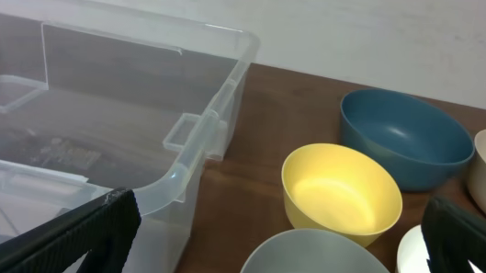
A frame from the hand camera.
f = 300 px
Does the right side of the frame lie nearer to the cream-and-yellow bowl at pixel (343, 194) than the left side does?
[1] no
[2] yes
[2]
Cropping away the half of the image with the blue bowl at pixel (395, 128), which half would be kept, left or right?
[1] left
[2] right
[1]
